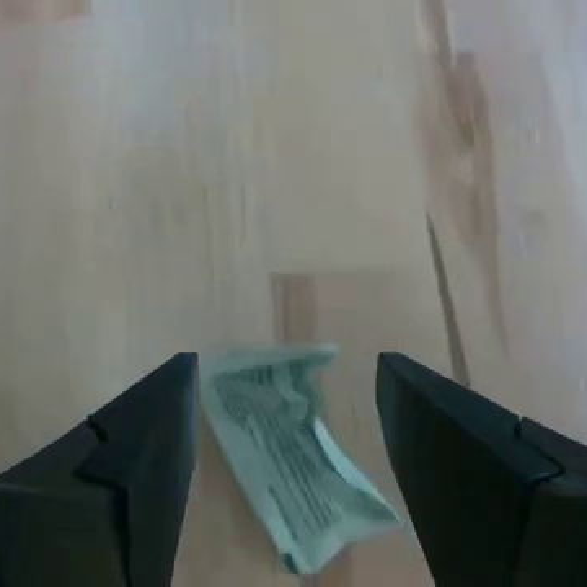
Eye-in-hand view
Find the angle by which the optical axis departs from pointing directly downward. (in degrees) 16
